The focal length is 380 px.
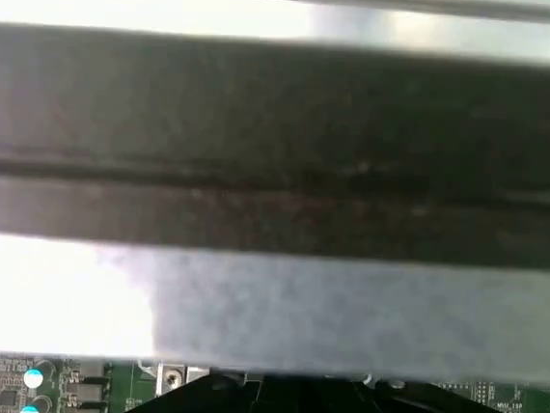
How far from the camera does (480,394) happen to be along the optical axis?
0.171 m

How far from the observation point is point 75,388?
16.3cm

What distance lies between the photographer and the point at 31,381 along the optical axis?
0.511 ft

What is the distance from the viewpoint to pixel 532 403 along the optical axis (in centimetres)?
17.2

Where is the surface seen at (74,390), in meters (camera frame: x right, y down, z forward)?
(-0.086, 0.079, 0.163)

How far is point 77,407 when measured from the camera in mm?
161

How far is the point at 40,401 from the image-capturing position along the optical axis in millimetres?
161

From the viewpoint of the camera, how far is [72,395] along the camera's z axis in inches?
6.41

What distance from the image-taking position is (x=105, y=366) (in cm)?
16.1

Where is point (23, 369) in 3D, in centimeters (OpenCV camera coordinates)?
(-10.8, 7.0, 16.4)

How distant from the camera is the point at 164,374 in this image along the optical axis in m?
0.162
